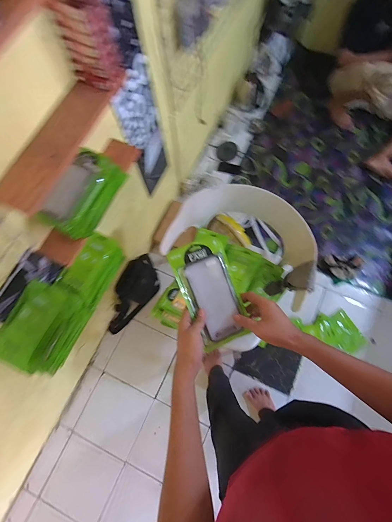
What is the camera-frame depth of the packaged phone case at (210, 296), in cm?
53.1
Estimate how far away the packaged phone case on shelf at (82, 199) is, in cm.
66.5
